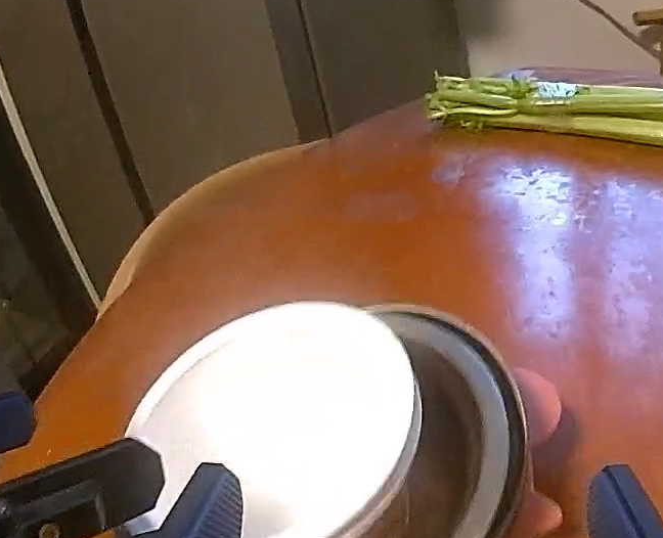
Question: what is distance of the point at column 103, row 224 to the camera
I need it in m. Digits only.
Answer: 1.496

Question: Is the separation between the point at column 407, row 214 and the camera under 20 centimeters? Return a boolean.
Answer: False

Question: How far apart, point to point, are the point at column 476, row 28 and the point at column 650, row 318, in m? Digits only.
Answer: 1.239

